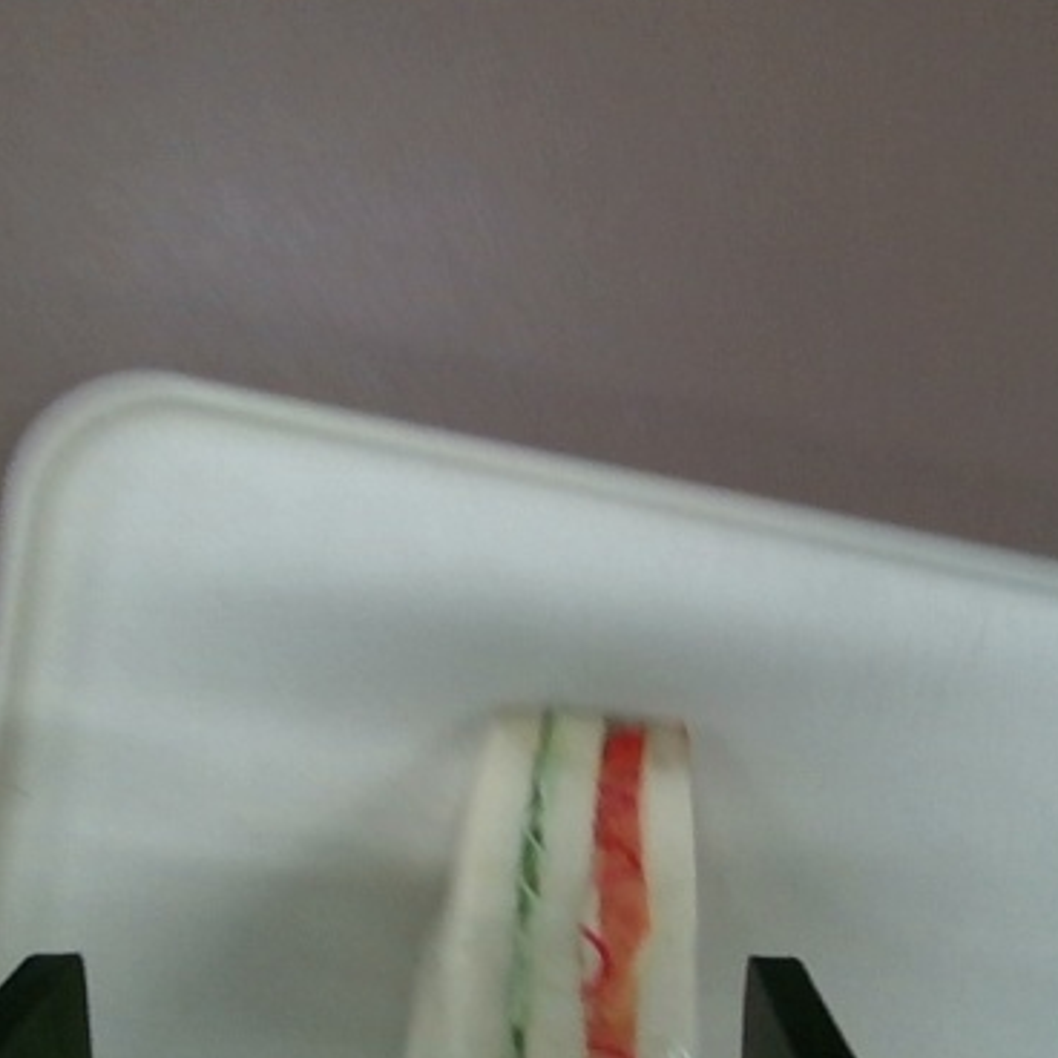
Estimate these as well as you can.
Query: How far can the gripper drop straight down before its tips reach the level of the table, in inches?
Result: 4.2 inches
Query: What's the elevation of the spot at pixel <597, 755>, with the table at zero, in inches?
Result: 0.9 inches
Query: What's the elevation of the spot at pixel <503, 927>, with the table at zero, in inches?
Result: 2.4 inches
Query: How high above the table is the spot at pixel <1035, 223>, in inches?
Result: 0.0 inches
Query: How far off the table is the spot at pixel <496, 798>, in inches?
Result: 1.2 inches
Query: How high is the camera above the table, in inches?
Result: 10.2 inches
